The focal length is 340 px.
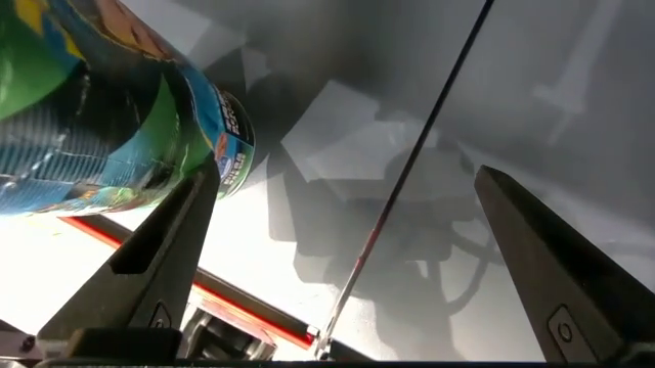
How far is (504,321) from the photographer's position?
0.178 m

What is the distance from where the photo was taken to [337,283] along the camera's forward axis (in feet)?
0.600

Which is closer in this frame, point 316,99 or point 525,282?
point 525,282

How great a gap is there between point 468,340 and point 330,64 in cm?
16.9

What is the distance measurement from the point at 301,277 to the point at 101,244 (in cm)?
11.4

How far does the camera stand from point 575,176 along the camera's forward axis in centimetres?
18.4

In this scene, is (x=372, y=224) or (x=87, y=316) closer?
(x=87, y=316)

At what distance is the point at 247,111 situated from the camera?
0.636 feet

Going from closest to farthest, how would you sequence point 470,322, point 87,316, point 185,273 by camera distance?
1. point 87,316
2. point 185,273
3. point 470,322

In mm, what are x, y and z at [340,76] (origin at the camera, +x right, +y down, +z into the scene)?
(7, -61, 194)

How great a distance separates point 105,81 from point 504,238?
0.381 feet

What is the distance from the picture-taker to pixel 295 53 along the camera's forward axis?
0.197 metres

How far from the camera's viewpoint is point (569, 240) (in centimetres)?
8.5

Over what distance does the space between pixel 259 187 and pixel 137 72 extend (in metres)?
0.110

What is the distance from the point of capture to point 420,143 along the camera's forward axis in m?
0.188

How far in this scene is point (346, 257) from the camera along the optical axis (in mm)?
184

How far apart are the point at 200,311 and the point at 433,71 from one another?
18.6cm

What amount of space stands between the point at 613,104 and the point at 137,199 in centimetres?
23.8

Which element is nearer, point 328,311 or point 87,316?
point 87,316

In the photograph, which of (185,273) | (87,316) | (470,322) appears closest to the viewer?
(87,316)

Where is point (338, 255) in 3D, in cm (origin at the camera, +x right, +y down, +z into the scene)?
(0.6, 4.0, 18.4)

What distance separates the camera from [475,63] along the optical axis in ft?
0.627

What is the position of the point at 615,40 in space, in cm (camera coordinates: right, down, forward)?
(16.2, -8.0, 19.0)
